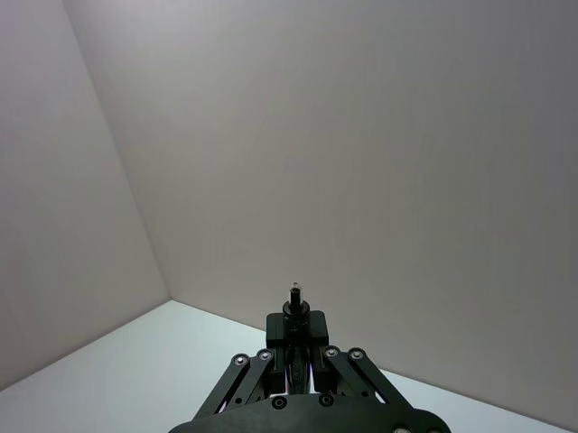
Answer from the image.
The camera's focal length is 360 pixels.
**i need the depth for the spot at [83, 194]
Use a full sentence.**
Judging by eye, the spot at [83, 194] is 82.6 cm from the camera.

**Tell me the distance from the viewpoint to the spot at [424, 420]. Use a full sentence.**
The spot at [424, 420] appears at a camera distance of 9.6 cm.

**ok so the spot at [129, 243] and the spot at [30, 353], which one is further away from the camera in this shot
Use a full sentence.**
As for the spot at [129, 243] and the spot at [30, 353], the farther away is the spot at [129, 243].

